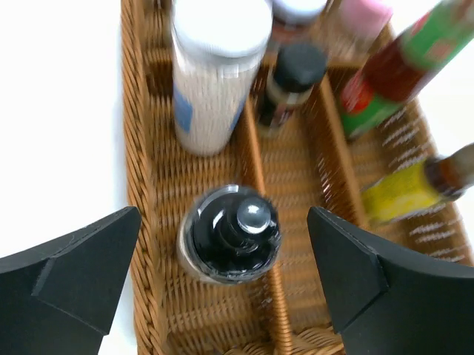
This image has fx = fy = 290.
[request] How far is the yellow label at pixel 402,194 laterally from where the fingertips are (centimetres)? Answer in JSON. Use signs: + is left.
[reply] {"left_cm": -14.5}
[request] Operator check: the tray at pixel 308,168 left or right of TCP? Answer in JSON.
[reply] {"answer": "right"}
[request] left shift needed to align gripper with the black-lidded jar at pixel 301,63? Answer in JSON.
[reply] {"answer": false}
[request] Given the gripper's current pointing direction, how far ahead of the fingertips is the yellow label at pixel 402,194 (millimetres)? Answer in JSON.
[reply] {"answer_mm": 59}
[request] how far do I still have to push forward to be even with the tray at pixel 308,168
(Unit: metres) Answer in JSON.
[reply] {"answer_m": 0.128}
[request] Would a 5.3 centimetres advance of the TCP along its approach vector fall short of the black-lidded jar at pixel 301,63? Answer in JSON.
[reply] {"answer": true}
